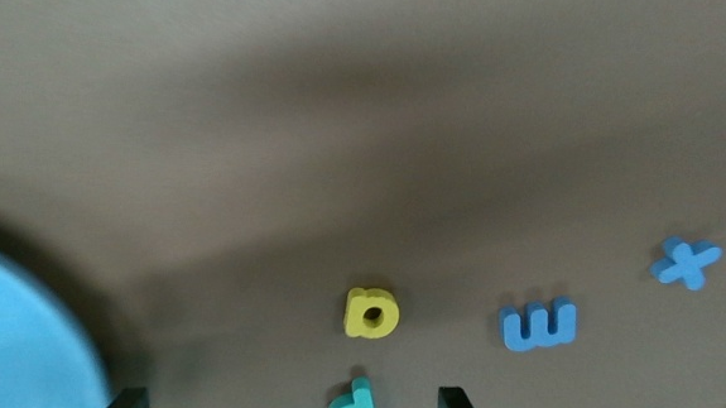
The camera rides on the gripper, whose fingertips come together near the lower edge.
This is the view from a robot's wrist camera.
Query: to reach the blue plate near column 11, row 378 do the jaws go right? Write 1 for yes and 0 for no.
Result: 0
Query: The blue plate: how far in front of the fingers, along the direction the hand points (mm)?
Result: 67
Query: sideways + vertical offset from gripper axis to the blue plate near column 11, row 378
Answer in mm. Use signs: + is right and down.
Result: [-141, 24]
